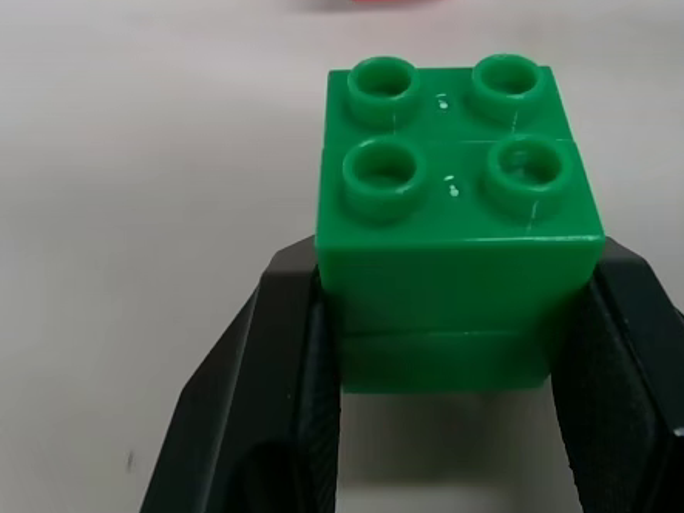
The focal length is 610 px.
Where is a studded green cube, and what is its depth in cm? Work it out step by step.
Pixel: (460, 237)
Opposite edges: (318, 225), (599, 222)
Size in pixels = √((599 - 318)² + (225 - 222)²) = 281 px
Real size ≈ 3.3 cm
Depth = focal length · real size / size in pixels = 610 · 3.3 / 281 = 7.2 cm
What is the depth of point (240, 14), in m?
0.172
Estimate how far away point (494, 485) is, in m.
0.082
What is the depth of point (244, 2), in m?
0.176
